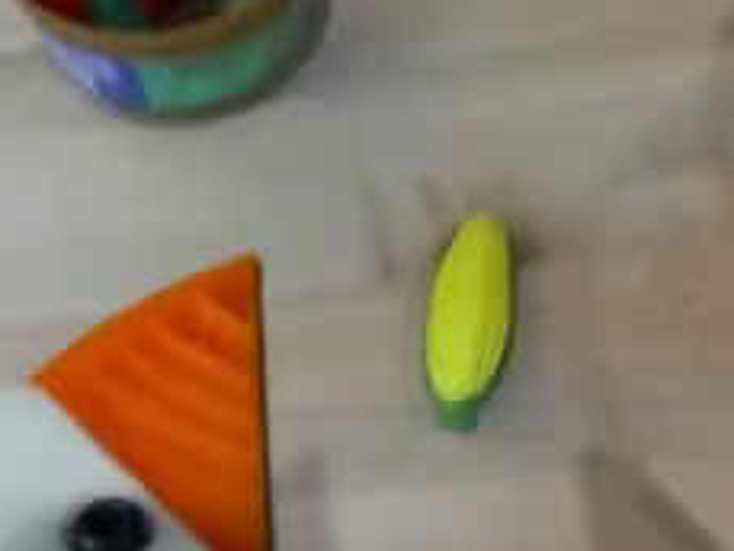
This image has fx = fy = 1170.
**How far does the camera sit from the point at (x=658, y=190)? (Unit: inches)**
20.5 inches.

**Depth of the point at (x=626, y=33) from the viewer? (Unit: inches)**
21.5 inches.

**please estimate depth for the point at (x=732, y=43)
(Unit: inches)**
21.4 inches.

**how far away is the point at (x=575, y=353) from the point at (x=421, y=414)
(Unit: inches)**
2.7 inches.

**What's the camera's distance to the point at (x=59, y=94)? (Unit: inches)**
21.2 inches.

